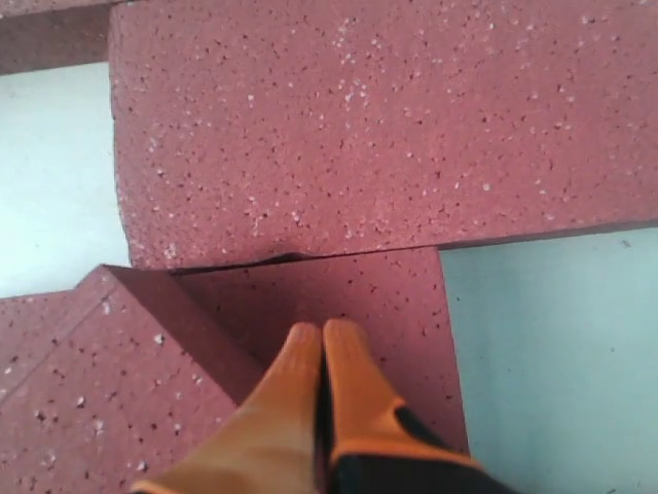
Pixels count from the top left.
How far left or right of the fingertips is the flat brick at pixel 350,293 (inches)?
right by 0.4in
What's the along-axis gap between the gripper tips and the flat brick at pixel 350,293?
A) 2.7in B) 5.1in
A
